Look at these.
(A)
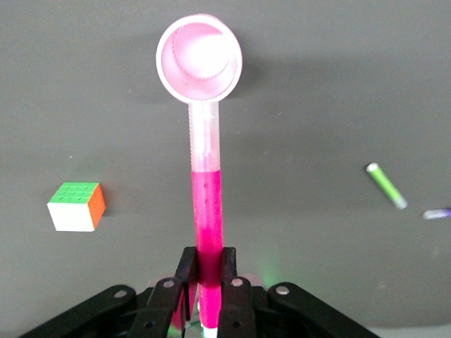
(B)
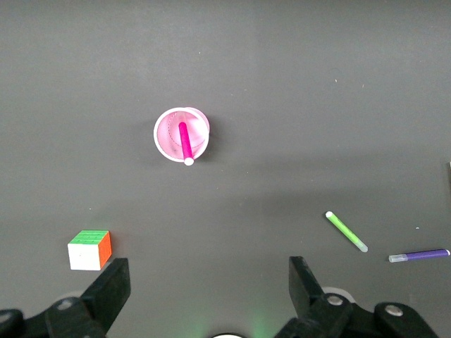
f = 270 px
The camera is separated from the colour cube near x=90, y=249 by 0.545 metres.
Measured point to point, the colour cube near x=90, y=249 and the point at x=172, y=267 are 0.182 metres apart.
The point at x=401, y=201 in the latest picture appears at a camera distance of 0.590 metres.
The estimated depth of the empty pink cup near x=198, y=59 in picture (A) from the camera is 0.371 metres.
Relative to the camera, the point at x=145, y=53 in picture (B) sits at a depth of 0.504 metres.
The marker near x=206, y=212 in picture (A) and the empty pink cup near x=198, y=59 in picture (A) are 0.292 metres apart.
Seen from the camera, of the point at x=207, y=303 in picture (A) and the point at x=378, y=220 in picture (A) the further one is the point at x=378, y=220 in picture (A).
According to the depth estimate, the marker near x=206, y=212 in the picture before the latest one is 0.138 metres from the camera.
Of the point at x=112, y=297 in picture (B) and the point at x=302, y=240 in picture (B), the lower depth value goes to the point at x=112, y=297 in picture (B).
